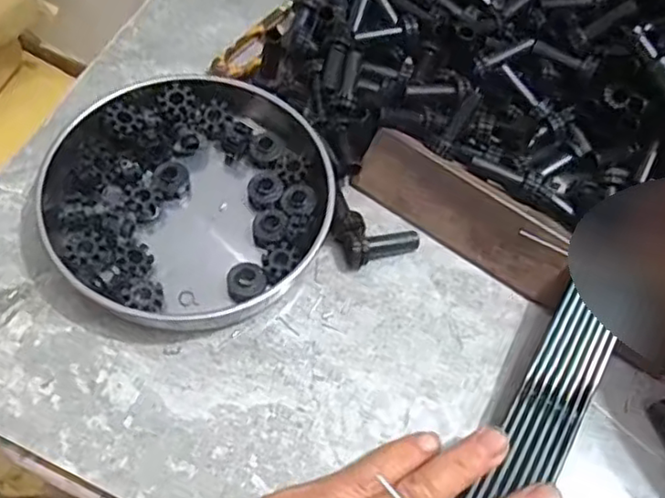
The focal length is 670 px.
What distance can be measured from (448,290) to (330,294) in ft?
0.198

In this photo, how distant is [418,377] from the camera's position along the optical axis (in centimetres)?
31.7

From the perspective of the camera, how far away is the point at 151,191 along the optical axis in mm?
341

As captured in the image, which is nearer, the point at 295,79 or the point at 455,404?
the point at 455,404

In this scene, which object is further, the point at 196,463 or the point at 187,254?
the point at 187,254

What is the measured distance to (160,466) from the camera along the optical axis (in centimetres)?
29.0

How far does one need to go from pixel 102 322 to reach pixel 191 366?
0.049 meters

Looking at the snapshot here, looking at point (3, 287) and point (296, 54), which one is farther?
point (296, 54)

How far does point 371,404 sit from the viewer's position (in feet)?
1.015

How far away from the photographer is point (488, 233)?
1.118ft

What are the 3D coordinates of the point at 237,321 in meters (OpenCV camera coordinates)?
(-0.045, 0.035, 0.322)

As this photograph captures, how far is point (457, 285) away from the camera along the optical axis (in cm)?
34.2

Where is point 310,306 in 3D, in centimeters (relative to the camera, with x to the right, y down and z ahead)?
(-1.1, 2.8, 32.9)

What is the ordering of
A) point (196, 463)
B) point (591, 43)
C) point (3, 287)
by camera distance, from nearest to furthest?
1. point (196, 463)
2. point (3, 287)
3. point (591, 43)

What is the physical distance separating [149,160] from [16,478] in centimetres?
66.0

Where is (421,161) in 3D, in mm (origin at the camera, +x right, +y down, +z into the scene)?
(45, -44, 341)

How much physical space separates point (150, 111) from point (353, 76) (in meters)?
0.112

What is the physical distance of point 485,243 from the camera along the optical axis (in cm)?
34.2

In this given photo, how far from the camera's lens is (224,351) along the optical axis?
1.036 feet

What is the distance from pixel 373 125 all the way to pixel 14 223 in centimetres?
19.1

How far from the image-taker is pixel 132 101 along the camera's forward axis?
0.351 metres

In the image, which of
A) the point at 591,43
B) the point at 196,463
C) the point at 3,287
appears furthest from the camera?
the point at 591,43

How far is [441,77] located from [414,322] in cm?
14.8
